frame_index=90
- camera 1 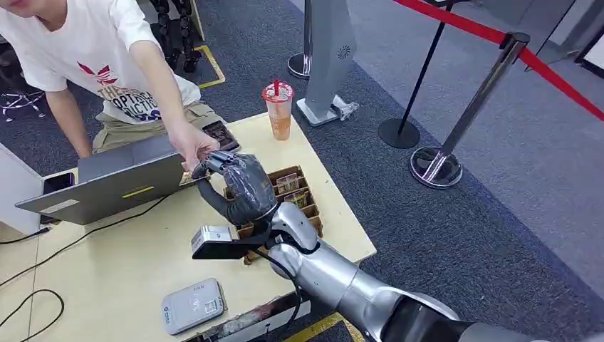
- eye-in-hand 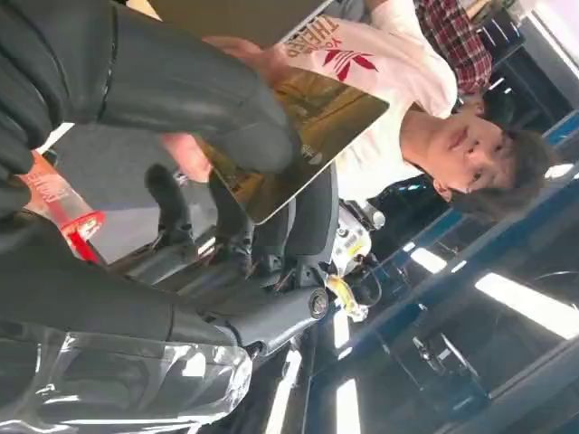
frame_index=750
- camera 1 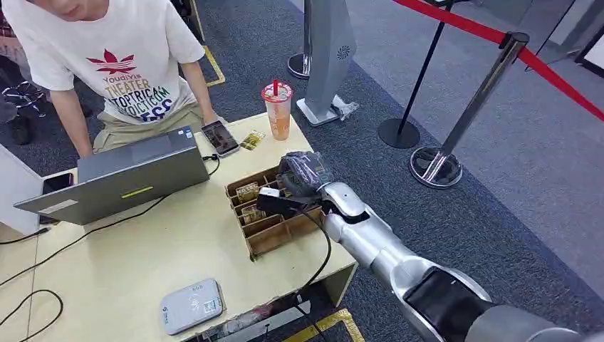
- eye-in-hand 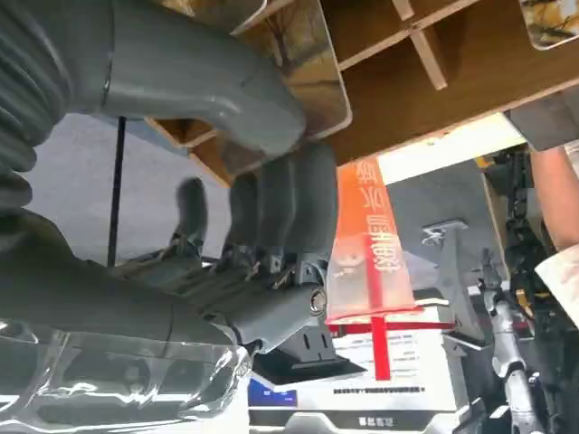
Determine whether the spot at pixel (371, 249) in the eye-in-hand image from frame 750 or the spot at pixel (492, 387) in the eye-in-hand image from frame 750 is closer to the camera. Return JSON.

{"estimate": "spot at pixel (371, 249) in the eye-in-hand image from frame 750"}

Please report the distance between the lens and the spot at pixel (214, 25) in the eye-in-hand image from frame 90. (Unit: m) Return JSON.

{"estimate_m": 0.31}

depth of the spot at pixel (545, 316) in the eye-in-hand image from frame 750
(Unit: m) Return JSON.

{"estimate_m": 1.59}

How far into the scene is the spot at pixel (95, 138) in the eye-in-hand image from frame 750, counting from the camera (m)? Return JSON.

{"estimate_m": 1.68}

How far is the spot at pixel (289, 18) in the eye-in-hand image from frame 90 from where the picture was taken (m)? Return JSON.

{"estimate_m": 0.28}

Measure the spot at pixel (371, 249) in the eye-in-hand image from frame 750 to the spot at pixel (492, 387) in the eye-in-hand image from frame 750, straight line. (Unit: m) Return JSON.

{"estimate_m": 5.94}

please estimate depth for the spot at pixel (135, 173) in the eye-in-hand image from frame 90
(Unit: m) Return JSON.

{"estimate_m": 2.99}

